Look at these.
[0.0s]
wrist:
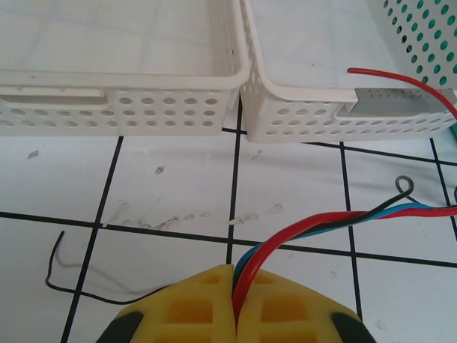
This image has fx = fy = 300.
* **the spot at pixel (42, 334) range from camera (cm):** 18.3
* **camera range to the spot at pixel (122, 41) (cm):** 29.4
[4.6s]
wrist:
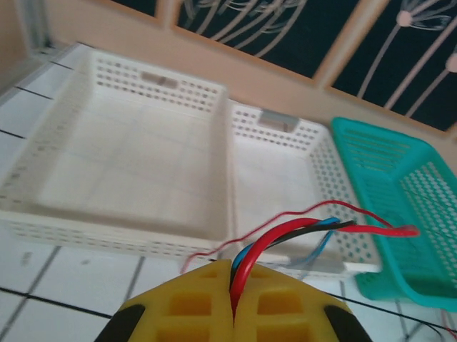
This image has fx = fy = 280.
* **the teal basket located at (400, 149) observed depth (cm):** 60.6
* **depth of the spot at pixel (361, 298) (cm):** 42.8
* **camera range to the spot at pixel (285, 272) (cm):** 38.9
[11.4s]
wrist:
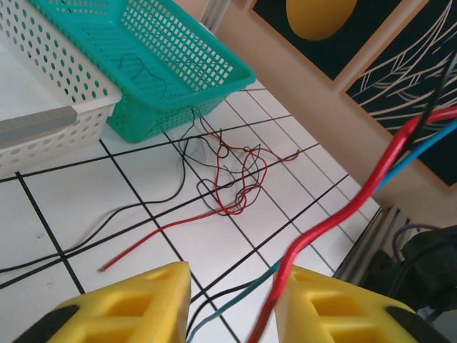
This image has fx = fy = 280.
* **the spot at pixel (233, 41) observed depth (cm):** 83.2
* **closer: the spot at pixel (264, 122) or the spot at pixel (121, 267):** spot at pixel (121, 267)
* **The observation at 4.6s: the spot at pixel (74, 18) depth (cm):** 58.1
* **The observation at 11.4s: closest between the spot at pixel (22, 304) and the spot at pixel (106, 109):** spot at pixel (22, 304)
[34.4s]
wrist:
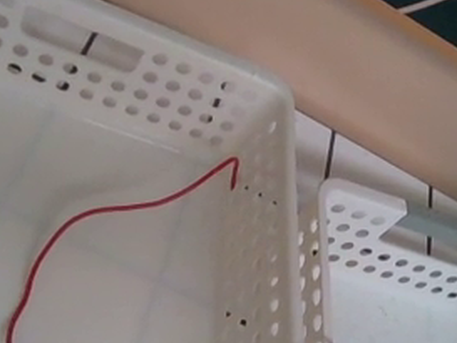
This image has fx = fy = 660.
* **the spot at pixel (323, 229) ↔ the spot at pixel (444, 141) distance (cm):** 22.3
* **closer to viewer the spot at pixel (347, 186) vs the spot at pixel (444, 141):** spot at pixel (347, 186)
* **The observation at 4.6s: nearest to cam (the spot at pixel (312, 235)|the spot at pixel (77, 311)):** spot at pixel (77, 311)
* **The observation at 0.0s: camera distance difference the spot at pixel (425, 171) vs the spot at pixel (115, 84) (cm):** 10.5
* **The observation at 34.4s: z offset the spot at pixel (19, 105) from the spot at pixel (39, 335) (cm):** 6.7
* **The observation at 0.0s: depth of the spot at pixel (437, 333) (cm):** 21.7
